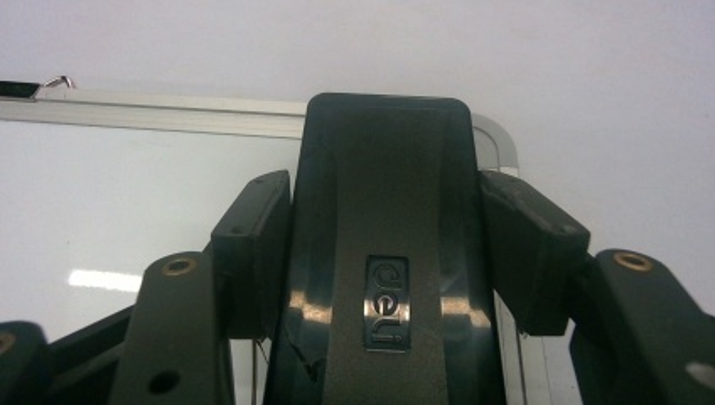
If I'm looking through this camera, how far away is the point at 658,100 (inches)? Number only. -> 6.5
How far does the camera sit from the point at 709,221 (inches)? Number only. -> 5.3
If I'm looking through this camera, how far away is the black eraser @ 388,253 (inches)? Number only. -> 3.2
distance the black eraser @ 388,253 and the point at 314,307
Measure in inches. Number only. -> 0.8
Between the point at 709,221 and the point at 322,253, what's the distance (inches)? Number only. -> 5.9
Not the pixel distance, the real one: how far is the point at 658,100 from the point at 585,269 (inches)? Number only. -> 5.7
